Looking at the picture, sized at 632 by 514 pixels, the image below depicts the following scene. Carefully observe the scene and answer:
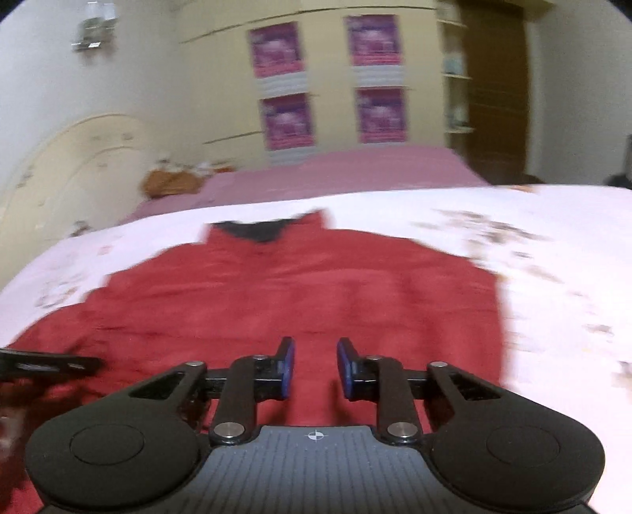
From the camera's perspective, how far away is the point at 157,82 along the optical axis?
148.8 cm

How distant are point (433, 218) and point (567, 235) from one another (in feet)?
0.75

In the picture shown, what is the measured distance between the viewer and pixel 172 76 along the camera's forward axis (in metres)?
1.64

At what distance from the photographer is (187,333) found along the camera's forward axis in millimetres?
261

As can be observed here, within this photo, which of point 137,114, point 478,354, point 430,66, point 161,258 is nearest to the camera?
point 478,354

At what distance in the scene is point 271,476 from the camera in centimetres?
4.7

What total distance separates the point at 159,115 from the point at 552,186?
6.986ft

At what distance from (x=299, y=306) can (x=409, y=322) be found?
98 millimetres

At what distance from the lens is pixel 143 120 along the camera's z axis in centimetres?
140.4

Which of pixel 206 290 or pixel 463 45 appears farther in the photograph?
pixel 463 45

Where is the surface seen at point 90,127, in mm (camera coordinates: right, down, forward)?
(-1132, -728, 994)

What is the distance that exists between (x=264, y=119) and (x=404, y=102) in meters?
1.10

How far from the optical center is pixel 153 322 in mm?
276

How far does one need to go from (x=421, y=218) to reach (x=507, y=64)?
2899 millimetres

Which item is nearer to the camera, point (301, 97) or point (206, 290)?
point (206, 290)

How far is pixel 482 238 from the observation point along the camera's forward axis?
363 millimetres

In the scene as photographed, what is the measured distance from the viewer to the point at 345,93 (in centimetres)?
192.2

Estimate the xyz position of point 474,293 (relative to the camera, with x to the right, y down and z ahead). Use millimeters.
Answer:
(146, 17, 255)

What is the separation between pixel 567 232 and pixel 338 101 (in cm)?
206.0

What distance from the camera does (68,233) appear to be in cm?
94.5

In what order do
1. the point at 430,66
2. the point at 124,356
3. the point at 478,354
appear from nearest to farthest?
the point at 478,354, the point at 124,356, the point at 430,66

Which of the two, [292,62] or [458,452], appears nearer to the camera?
[458,452]

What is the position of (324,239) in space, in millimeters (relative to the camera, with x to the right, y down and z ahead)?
(6, -45, 361)
